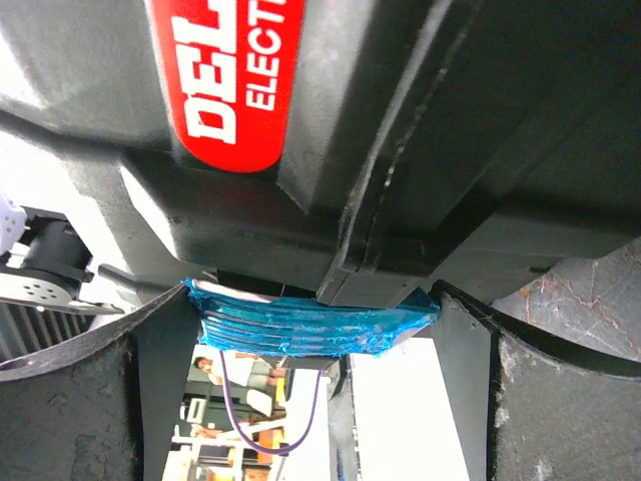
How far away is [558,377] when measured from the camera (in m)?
0.068

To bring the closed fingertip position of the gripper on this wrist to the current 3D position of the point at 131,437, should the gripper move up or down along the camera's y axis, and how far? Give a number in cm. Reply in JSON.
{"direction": "down", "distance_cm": 2.8}

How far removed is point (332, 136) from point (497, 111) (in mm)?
29

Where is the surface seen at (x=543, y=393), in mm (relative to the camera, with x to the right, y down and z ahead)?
(42, 28, 72)

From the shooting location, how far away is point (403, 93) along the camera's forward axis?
0.210ft

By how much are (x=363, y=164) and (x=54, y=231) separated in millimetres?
479

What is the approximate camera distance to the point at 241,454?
3.574m

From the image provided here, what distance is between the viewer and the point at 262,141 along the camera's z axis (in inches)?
3.21

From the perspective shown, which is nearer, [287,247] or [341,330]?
[287,247]

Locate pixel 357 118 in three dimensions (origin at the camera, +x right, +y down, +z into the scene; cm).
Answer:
(0.7, -2.2, 7.0)

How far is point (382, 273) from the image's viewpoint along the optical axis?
9.5 centimetres

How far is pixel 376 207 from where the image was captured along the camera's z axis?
0.083 m

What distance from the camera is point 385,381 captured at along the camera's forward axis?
0.367 metres

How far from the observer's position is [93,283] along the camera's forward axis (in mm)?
441

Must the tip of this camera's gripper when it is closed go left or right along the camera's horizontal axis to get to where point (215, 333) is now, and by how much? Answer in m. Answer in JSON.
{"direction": "left", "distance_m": 0.034}

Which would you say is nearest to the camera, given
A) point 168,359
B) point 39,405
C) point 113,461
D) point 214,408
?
point 39,405

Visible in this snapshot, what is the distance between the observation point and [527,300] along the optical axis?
0.190m

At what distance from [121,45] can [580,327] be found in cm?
17.9

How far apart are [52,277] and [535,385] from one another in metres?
0.475

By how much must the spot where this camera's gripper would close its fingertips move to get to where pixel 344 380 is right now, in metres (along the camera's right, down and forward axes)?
(0.035, 0.163, 0.362)

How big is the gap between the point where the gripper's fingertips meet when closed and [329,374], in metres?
0.477

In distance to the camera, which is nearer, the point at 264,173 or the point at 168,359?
the point at 264,173

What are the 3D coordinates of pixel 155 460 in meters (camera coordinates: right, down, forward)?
(-0.044, 0.059, 0.105)

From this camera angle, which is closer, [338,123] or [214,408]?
[338,123]

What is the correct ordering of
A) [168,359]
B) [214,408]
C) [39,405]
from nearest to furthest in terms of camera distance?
[39,405] → [168,359] → [214,408]

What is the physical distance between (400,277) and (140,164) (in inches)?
2.63
